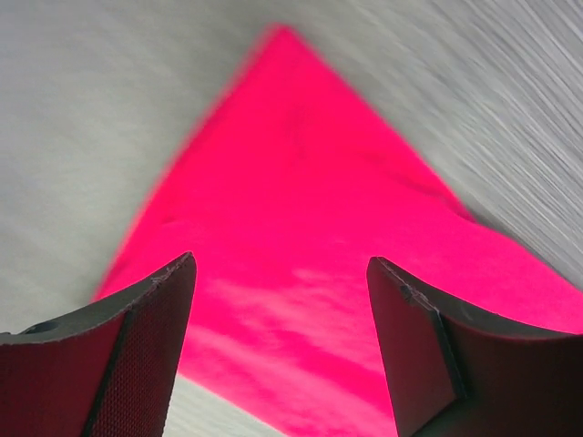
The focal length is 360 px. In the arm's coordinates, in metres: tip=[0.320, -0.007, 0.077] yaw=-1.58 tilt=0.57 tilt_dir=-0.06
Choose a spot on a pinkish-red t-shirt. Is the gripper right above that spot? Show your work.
Pinkish-red t-shirt: at (301, 209)
Where the gripper would land: (281, 216)
Gap right in the image ≈ 0.011 m
Gap up in the image ≈ 0.004 m
Image right, in the arm's axes = (cos(yaw), sin(yaw)) = (cos(-1.58), sin(-1.58)) = (-0.009, -1.000)
Image up, in the arm's axes = (-sin(yaw), cos(yaw)) = (1.000, -0.009)
Move = gap right × image right + gap up × image up = 0.011 × (-0.009, -1.000) + 0.004 × (1.000, -0.009) = (0.004, -0.011) m
New position = tip + move = (0.320, -0.007) + (0.004, -0.011) = (0.324, -0.018) m
Distance to move = √(0.004² + (-0.011)²) = 0.012 m
Lined up (within 0.02 m)? 0.012 < 0.02, so yes
